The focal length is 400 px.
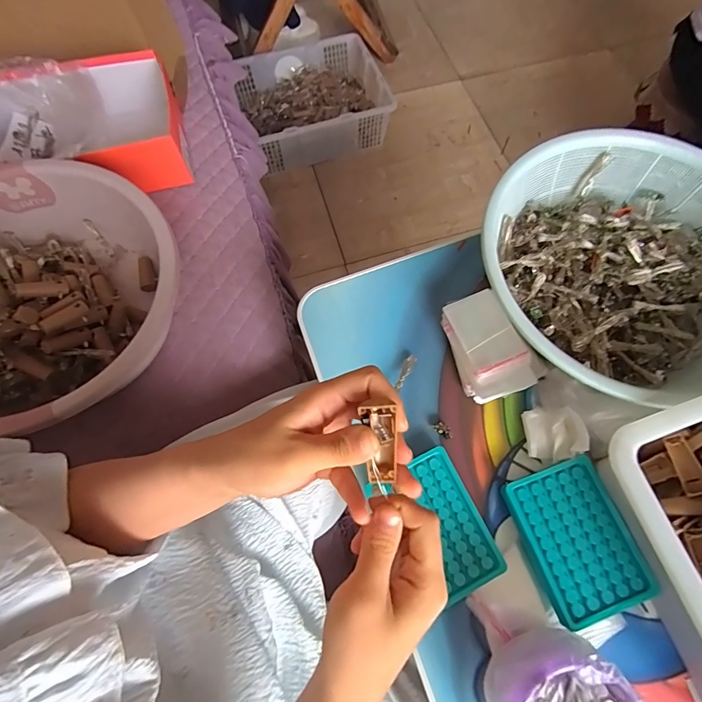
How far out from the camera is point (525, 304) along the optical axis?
1.524 feet

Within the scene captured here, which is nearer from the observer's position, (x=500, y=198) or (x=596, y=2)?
(x=500, y=198)

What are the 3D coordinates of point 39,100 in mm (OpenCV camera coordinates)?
(-483, -392, 616)

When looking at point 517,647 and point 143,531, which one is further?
point 517,647

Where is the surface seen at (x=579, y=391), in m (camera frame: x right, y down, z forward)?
(0.247, 0.042, 0.431)

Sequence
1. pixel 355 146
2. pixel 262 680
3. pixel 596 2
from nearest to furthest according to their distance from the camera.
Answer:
pixel 262 680 → pixel 355 146 → pixel 596 2

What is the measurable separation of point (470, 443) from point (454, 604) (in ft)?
0.502

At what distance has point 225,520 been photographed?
42.9cm

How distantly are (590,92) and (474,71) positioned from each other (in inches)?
15.56

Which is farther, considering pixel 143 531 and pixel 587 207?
pixel 587 207

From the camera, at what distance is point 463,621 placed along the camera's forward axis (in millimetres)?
416

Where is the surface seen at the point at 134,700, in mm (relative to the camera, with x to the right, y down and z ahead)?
(-121, 195, 251)

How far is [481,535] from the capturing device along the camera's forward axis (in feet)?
1.381

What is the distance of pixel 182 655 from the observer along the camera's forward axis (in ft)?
1.087

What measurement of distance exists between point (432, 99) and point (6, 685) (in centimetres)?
146.3

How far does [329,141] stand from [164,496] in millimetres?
1101

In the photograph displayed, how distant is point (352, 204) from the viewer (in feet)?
3.784

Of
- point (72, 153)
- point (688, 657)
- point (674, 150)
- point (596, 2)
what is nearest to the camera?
point (688, 657)

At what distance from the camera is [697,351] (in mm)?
440

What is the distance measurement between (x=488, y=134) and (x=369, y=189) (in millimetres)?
478

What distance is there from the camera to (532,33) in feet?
4.406

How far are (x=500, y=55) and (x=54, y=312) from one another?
1592mm

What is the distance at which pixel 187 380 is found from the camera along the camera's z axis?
568 mm
